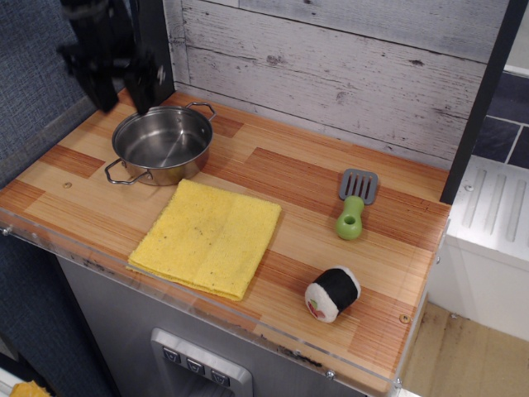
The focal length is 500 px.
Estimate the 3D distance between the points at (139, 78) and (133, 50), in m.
0.024
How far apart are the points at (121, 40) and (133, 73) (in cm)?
3.2
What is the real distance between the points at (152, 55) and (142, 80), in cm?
3.0
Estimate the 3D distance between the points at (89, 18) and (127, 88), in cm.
6.9
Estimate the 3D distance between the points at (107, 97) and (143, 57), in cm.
8.4
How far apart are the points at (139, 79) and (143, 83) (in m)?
0.007
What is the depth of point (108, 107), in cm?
50.3
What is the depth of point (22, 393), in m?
0.256
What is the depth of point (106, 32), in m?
0.430
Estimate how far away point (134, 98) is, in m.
0.466
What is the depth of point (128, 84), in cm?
45.4
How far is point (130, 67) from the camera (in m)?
0.450
